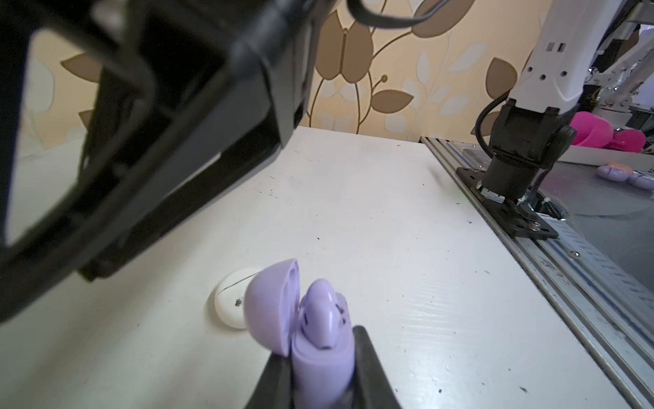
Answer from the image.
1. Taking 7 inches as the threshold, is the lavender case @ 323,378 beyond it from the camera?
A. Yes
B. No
B
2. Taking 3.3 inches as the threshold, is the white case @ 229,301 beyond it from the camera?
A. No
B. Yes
B
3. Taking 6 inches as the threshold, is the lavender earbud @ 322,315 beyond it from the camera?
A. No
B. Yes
A
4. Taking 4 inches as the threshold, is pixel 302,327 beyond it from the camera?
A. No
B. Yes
A
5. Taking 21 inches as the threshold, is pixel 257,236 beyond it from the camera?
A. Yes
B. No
B
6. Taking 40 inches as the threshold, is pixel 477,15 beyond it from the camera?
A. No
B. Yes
A
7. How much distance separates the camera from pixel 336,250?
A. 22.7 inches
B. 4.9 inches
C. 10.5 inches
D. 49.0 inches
C
